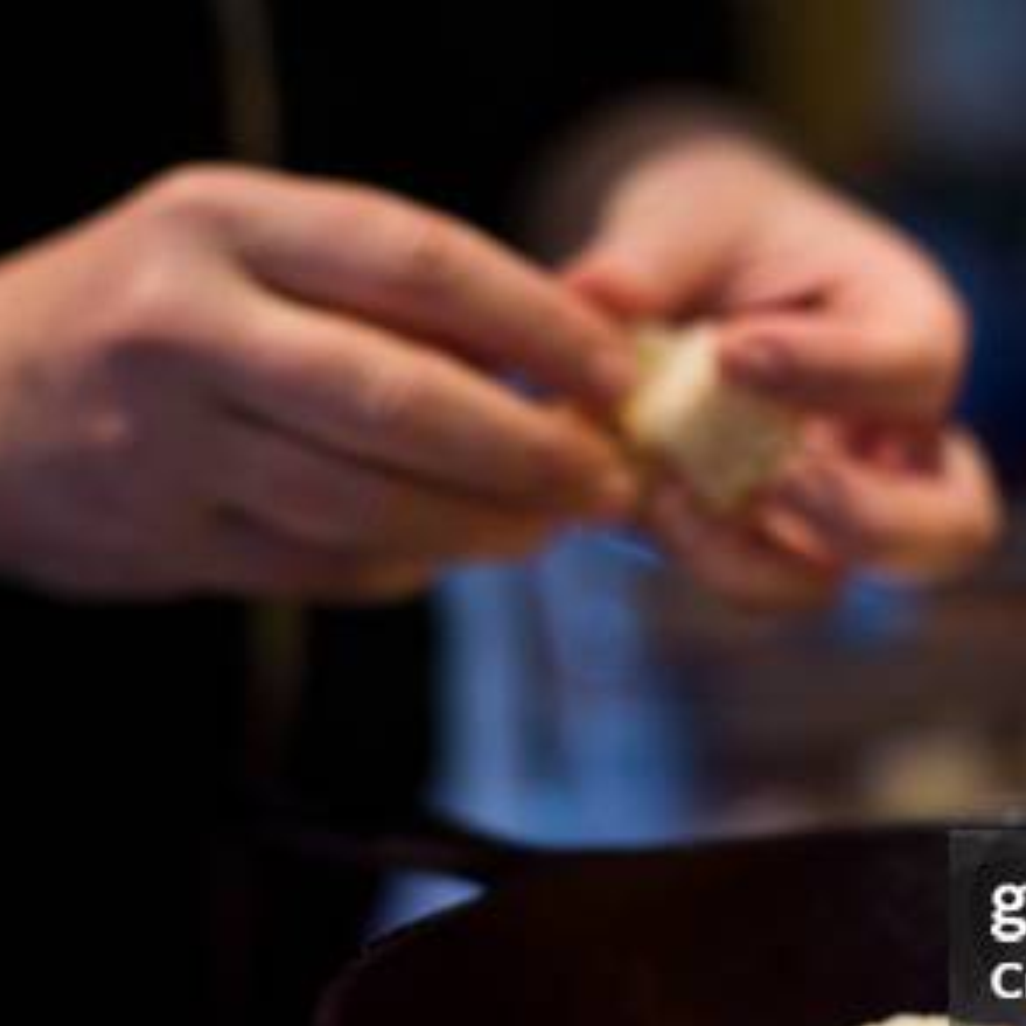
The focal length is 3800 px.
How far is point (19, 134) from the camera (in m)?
0.952
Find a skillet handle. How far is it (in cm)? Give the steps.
Location: (418, 849)
Edge pixels: (278, 838), (544, 859)
Apparent size = sqrt((544 - 278)**2 + (859 - 838)**2) = 267 px
Actual size ~ 4.8 cm
Distance from the camera = focal length * actual size / apparent size = 3800 * 4.8 / 267 = 68.3 cm
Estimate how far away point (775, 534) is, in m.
0.863
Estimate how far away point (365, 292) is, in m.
0.763
